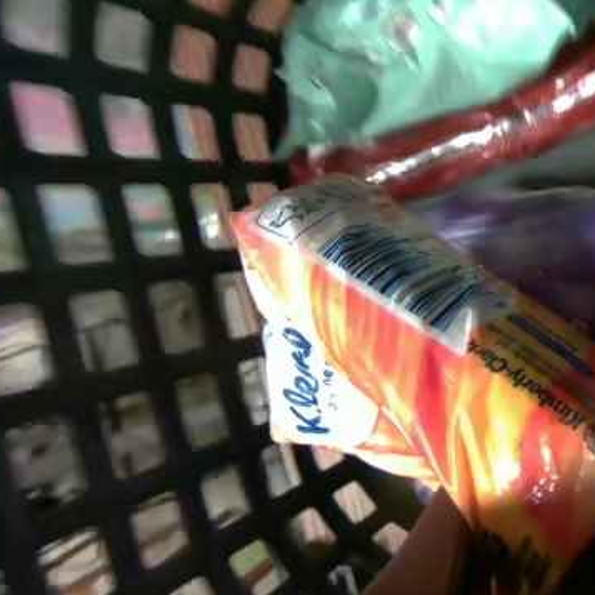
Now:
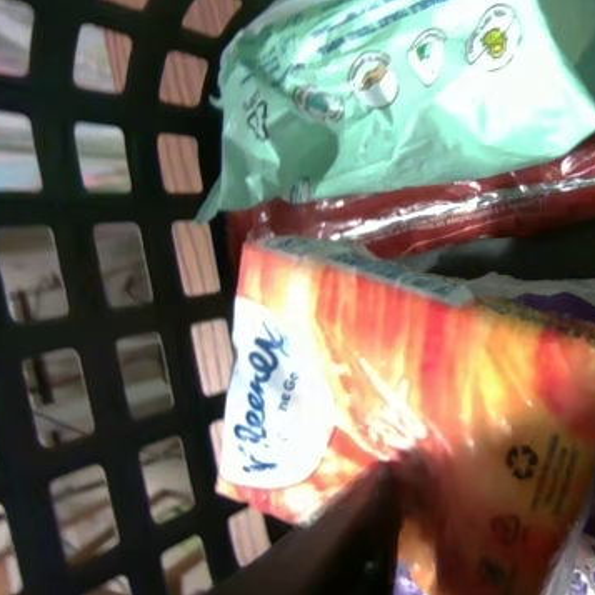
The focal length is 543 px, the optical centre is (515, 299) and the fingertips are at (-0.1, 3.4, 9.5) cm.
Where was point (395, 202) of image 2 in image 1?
[426, 138]
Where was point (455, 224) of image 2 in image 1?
[475, 152]
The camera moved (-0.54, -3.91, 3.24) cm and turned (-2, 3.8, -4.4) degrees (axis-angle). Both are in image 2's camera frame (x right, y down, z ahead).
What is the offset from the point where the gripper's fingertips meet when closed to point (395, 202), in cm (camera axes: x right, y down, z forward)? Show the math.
Match in image 1: (426, 138)
Lens distortion: small
Corrected for the turn = (426, 138) rotated by (2, -3.8, 4.4) degrees = (401, 107)
Parallax in y = 107 − 202 = -95 px
Pixels from centre = 107 − 299 = -192 px
Depth = (focal length × move down − pixels from centre × move ahead) / parallax = (543 × (-3.91) − (-192) × 3.24) / (-95) = (-2123.13 − (-622.08)) / (-95) = -1501.05 / (-95) = 15.8 cm
Right of the camera = (x − centre x) × depth / focal length = (395 − 515) × 15.8 / 543 = -3.5 cm
Down from the camera = (y − centre y) × depth / focal length = (202 − 299) × 15.8 / 543 = -2.8 cm
From the fingertips = (right, down, depth) − fingertips = (-3.5, -2.8, 15.8) − (-0.1, 3.4, 9.5) = (-3.4, -6.2, 6.3) cm
Would the fingertips close on that exact spot? no
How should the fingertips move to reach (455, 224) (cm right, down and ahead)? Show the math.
Match in image 1: (475, 152)
Lens distortion: small
Corrected for the turn = (475, 152) rotated by (2, -3.8, 4.4) degrees = (450, 126)
Parallax in y = 126 − 224 = -98 px
Pixels from centre = 126 − 299 = -173 px
Depth = (focal length × move down − pixels from centre × move ahead) / parallax = (543 × (-3.91) − (-173) × 3.24) / (-98) = (-2123.13 − (-560.52)) / (-98) = -1562.61 / (-98) = 15.9 cm
Right of the camera = (x − centre x) × depth / focal length = (455 − 515) × 15.9 / 543 = -1.8 cm
Down from the camera = (y − centre y) × depth / focal length = (224 − 299) × 15.9 / 543 = -2.2 cm
From the fingertips = (right, down, depth) − fingertips = (-1.8, -2.2, 15.9) − (-0.1, 3.4, 9.5) = (-1.7, -5.6, 6.4) cm
Would the fingertips close on that exact spot? no
